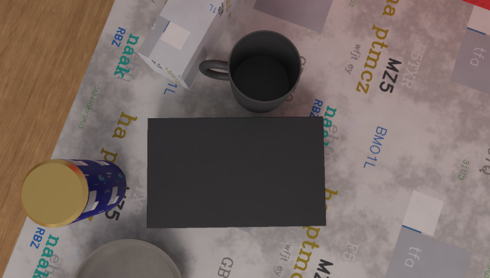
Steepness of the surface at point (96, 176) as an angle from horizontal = 90 deg
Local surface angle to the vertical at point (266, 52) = 2 deg
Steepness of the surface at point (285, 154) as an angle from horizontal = 0 deg
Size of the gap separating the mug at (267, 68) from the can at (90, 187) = 15.8 cm
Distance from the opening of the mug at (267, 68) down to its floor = 8.1 cm
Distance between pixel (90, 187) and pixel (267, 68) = 25.8 cm
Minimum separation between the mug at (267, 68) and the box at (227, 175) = 0.9 cm
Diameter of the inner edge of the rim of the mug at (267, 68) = 7.7 cm
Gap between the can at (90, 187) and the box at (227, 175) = 3.6 cm
